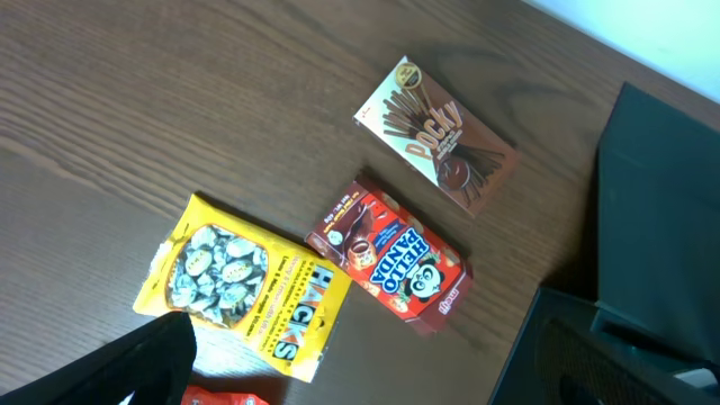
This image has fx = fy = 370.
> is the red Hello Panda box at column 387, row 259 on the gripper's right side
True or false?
true
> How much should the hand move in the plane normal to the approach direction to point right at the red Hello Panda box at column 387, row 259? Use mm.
right: 22 mm / down: 112 mm
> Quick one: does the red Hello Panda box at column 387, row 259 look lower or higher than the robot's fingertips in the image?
higher
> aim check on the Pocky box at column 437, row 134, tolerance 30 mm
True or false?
false
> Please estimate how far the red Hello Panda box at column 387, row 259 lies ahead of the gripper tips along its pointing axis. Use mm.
around 193 mm
